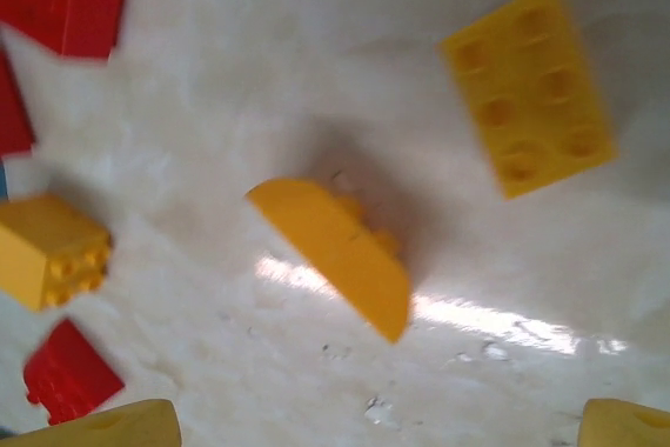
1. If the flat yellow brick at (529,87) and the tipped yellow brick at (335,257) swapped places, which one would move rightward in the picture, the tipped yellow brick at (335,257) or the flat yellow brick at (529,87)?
the tipped yellow brick
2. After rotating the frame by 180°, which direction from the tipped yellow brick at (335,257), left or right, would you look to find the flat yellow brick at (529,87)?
left
